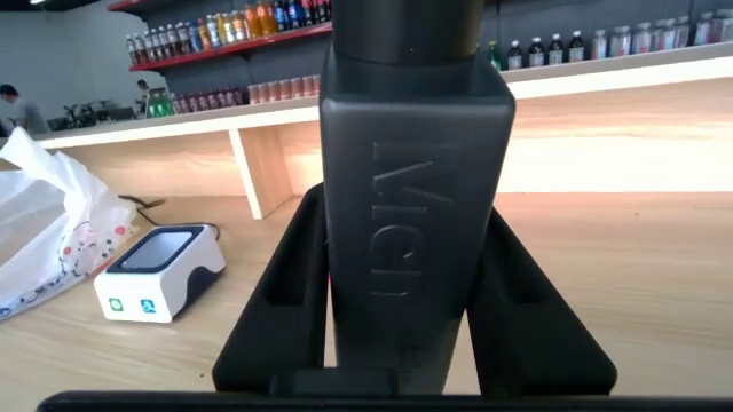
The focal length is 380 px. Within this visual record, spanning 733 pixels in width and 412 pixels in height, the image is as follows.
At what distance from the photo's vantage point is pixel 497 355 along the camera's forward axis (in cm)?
8.0

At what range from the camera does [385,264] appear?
0.284 feet

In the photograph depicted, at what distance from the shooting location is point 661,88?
1.478 feet

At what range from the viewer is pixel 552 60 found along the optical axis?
1647 mm

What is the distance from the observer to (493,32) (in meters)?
1.867

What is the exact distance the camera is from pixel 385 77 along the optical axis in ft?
0.224

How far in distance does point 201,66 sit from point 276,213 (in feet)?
7.728

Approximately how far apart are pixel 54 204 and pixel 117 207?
0.467 feet

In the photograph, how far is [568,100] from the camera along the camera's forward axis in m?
0.492

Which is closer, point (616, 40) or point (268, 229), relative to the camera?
point (268, 229)

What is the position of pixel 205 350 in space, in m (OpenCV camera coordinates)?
(-0.158, 0.138, 0.367)

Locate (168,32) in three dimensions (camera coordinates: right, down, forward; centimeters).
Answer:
(-120.6, -108.7, 225.7)

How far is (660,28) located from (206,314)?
1971mm

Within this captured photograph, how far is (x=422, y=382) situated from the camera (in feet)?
0.375

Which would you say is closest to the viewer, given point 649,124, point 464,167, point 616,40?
point 464,167

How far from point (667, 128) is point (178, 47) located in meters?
2.524

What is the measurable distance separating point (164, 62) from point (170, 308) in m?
2.313

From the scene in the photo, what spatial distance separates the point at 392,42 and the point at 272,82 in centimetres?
242.7

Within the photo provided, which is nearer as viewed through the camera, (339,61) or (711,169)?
(339,61)

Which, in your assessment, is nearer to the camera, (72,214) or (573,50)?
(72,214)

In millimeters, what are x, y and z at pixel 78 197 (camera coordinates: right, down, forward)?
(-415, -19, 534)

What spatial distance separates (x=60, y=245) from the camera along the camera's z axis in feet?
1.709

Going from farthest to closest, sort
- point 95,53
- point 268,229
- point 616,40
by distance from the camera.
1. point 95,53
2. point 616,40
3. point 268,229
